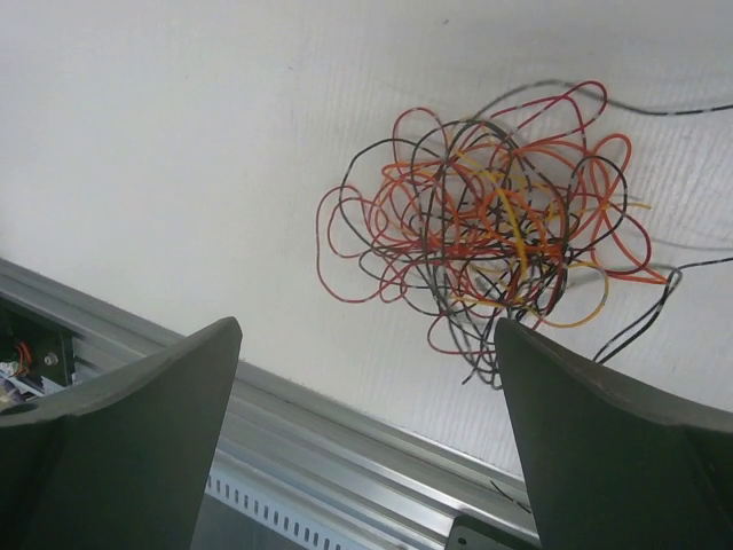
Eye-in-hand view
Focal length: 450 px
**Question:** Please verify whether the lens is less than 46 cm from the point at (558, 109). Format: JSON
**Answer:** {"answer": true}

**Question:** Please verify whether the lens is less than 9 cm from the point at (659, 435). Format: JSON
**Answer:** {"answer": true}

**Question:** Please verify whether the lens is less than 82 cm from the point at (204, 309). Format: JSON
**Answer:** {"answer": true}

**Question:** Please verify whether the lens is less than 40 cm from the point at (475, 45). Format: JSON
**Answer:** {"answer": true}

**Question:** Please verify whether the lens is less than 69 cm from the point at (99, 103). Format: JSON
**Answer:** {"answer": true}

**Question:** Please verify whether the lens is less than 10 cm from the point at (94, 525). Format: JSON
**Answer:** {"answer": true}

